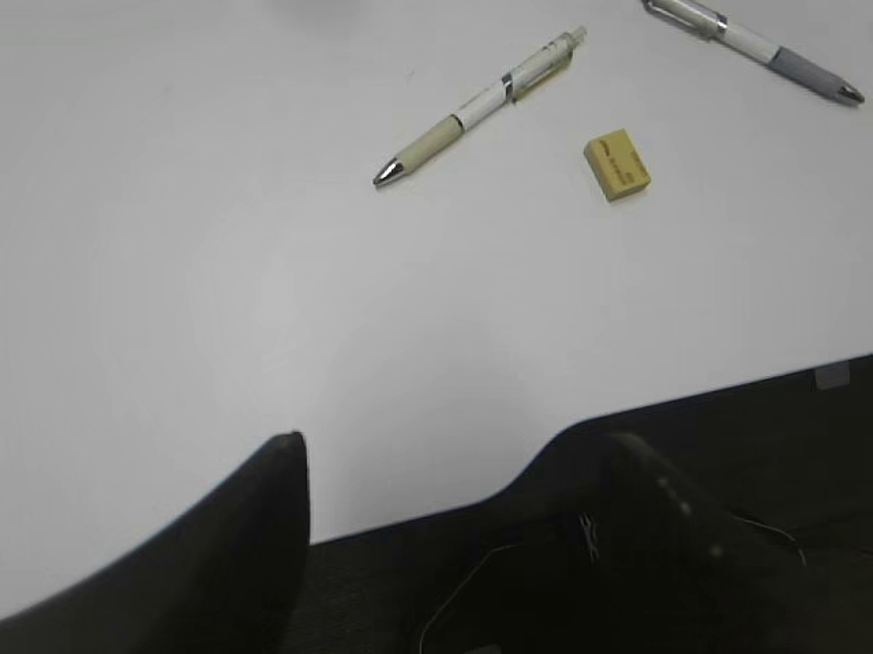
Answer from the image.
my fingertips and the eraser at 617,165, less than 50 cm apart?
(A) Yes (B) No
(A) Yes

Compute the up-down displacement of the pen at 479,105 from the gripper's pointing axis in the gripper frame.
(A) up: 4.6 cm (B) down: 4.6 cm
(A) up: 4.6 cm

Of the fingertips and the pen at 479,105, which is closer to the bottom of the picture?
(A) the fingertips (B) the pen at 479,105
(A) the fingertips

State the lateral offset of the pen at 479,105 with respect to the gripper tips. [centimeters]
Right: 1.8 cm.

